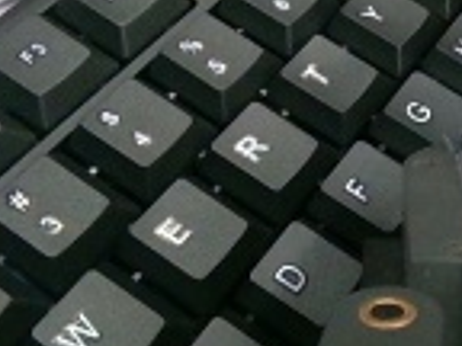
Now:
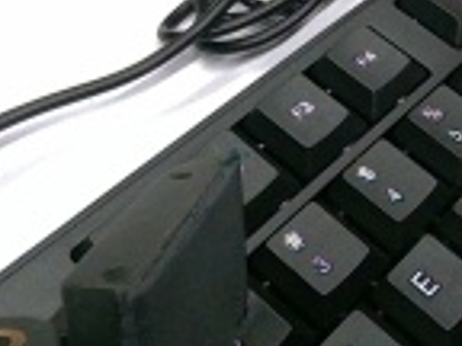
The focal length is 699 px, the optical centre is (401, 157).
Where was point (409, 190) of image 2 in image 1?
[159, 132]
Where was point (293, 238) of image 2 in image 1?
[18, 199]
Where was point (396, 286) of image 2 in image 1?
[139, 238]
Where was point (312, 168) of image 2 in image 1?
[49, 117]
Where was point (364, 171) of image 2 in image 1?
[106, 116]
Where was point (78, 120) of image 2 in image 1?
out of view
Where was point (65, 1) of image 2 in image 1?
out of view
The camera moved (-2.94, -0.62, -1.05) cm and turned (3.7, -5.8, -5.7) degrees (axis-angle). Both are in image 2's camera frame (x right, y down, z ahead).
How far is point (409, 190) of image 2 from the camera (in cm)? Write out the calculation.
Same point in image 1: (159, 132)
Lens distortion: small
Without the rotation = (159, 132) rotated by (-3.7, 5.8, 5.7) degrees = (237, 157)
Shift in x = 237 − 409 = -172 px
Pixels from centre = 237 − 401 = -164 px
Depth = (focal length × move right − pixels from centre × move ahead) ÷ shift = (699 × (-2.94) − (-164) × (-1.05)) ÷ (-172) = (-2055.06 − 172.2) ÷ (-172) = -2227.26 ÷ (-172) = 12.9 cm
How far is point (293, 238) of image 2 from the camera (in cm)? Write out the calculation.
Same point in image 1: (18, 199)
Lens distortion: small
Without the rotation = (18, 199) rotated by (-3.7, 5.8, 5.7) degrees = (100, 208)
Shift in x = 100 − 293 = -193 px
Pixels from centre = 100 − 401 = -301 px
Depth = (focal length × move right − pixels from centre × move ahead) ÷ shift = (699 × (-2.94) − (-301) × (-1.05)) ÷ (-193) = (-2055.06 − 316.05) ÷ (-193) = -2371.11 ÷ (-193) = 12.3 cm
